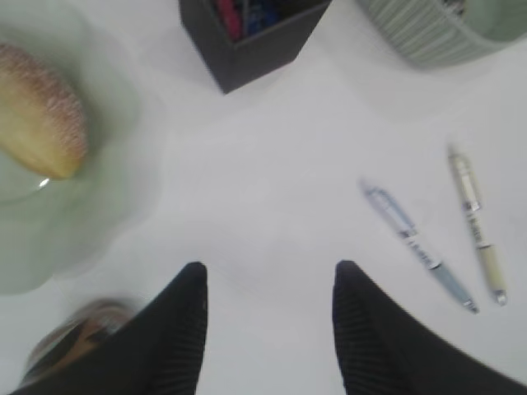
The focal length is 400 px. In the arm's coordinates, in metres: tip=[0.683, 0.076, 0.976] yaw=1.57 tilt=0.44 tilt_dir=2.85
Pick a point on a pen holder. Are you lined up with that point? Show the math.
Pen holder: pixel (239, 62)
Where the gripper would land: (233, 237)
Offset right in the image ≈ -0.002 m
Offset up in the image ≈ 0.119 m
Image right, in the arm's axes = (cos(yaw), sin(yaw)) = (cos(1.57), sin(1.57)) = (0.001, 1.000)
Image up, in the arm's axes = (-sin(yaw), cos(yaw)) = (-1.000, 0.001)
Move = offset right · image right + offset up · image up = -0.002 · (0.001, 1.000) + 0.119 · (-1.000, 0.001) = (-0.119, -0.002) m
New position = tip + move = (0.683, 0.076) + (-0.119, -0.002) = (0.564, 0.074) m
Length of the move = √((-0.119)² + (-0.002)²) = 0.119 m
Lined up (within 0.02 m)? 0.119 ≥ 0.02, so no
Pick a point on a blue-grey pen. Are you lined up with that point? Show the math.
Blue-grey pen: pixel (380, 197)
Where the gripper would land: (233, 237)
Offset right in the image ≈ 0.124 m
Offset up in the image ≈ 0.033 m
Image right, in the arm's axes = (cos(yaw), sin(yaw)) = (cos(1.57), sin(1.57)) = (0.001, 1.000)
Image up, in the arm's axes = (-sin(yaw), cos(yaw)) = (-1.000, 0.001)
Move = offset right · image right + offset up · image up = 0.124 · (0.001, 1.000) + 0.033 · (-1.000, 0.001) = (-0.033, 0.124) m
New position = tip + move = (0.683, 0.076) + (-0.033, 0.124) = (0.650, 0.200) m
Length of the move = √((-0.033)² + 0.124²) = 0.128 m
Lined up (within 0.02 m)? 0.128 ≥ 0.02, so no
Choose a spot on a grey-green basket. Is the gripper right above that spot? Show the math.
Grey-green basket: pixel (434, 37)
Where the gripper would land: (233, 237)
Offset right in the image ≈ 0.143 m
Offset up in the image ≈ 0.151 m
Image right, in the arm's axes = (cos(yaw), sin(yaw)) = (cos(1.57), sin(1.57)) = (0.001, 1.000)
Image up, in the arm's axes = (-sin(yaw), cos(yaw)) = (-1.000, 0.001)
Move = offset right · image right + offset up · image up = 0.143 · (0.001, 1.000) + 0.151 · (-1.000, 0.001) = (-0.151, 0.143) m
New position = tip + move = (0.683, 0.076) + (-0.151, 0.143) = (0.532, 0.219) m
Length of the move = √((-0.151)² + 0.143²) = 0.208 m
Lined up (within 0.02 m)? 0.208 ≥ 0.02, so no
